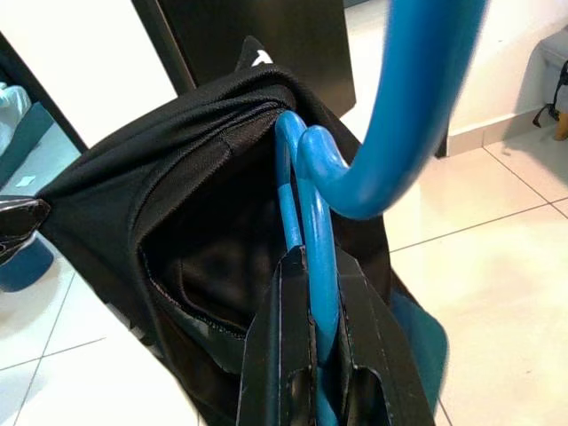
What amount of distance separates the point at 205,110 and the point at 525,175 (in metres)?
1.269

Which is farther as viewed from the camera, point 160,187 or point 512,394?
point 512,394

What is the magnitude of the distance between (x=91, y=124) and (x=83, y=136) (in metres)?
0.048

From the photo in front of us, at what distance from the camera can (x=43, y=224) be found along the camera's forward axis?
0.159 metres

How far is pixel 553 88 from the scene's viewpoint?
3.539 feet

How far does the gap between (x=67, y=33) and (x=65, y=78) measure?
0.385 feet

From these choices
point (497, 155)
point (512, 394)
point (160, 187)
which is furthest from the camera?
point (497, 155)

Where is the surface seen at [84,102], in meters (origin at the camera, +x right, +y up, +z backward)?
(-0.556, 0.294, -1.001)

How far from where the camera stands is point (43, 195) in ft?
0.511

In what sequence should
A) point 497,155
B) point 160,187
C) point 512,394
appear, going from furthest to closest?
point 497,155, point 512,394, point 160,187

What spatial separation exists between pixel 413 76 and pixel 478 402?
3.027ft

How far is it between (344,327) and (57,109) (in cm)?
117.1

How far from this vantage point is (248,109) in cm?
11.1

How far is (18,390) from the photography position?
3.504ft

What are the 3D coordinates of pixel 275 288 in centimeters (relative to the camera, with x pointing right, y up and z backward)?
(-0.2, -1.8, -8.1)

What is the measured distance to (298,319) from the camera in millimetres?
73

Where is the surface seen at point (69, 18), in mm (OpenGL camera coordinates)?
(-525, 465, -881)

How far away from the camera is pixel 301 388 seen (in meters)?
0.064

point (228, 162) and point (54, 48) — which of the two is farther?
point (54, 48)

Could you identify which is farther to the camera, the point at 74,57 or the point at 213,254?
the point at 74,57

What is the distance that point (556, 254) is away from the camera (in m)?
0.906

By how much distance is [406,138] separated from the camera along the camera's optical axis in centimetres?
5.5

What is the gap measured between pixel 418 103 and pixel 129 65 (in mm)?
1070
